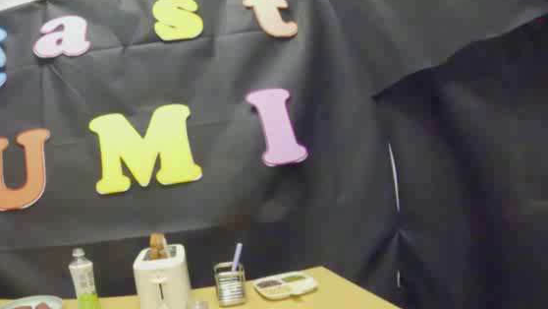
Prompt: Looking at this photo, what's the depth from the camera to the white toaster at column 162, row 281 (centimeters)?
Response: 61.1 centimeters

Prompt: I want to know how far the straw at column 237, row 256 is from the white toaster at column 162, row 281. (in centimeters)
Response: 23.6 centimeters

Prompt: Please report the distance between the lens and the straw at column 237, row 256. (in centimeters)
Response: 79.8 centimeters

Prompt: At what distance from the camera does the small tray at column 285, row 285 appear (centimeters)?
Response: 76.6 centimeters

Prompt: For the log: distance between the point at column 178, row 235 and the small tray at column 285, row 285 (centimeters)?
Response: 38.6 centimeters

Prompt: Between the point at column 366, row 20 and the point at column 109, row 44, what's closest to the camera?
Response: the point at column 109, row 44

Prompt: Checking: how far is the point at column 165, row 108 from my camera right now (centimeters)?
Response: 101.6 centimeters

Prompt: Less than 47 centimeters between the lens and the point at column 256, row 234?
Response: no

